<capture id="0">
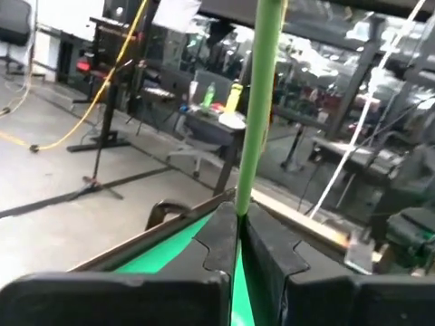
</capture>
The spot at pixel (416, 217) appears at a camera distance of 54 cm.
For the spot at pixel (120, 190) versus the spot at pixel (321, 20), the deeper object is the spot at pixel (321, 20).
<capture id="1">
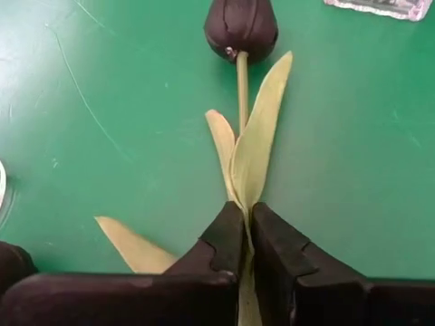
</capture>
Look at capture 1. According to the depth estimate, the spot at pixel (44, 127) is 15 cm from the camera.
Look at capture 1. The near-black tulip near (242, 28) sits 12 cm from the camera.
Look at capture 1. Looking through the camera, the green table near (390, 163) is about 12 cm away.
